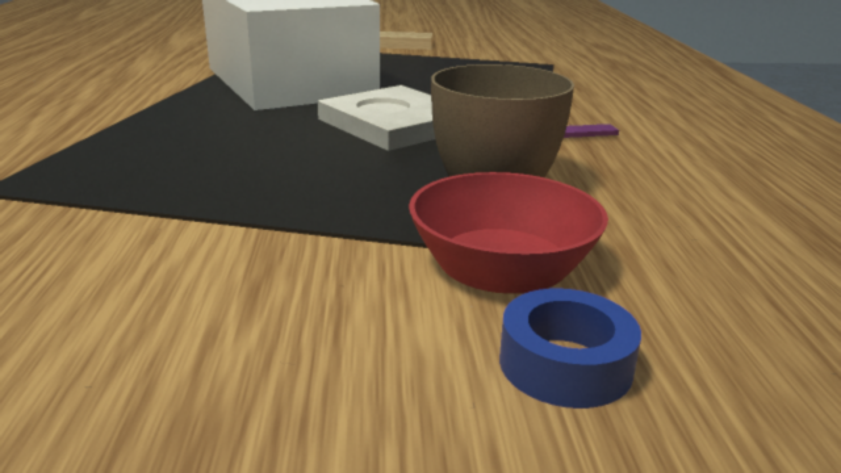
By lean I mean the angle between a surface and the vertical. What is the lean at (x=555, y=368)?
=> 1 deg
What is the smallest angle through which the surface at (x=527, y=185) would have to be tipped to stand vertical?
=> 21 deg
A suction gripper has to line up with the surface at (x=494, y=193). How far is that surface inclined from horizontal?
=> 64 deg
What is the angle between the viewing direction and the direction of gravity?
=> 64 deg
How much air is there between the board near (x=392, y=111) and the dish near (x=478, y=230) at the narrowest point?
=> 12.1 cm
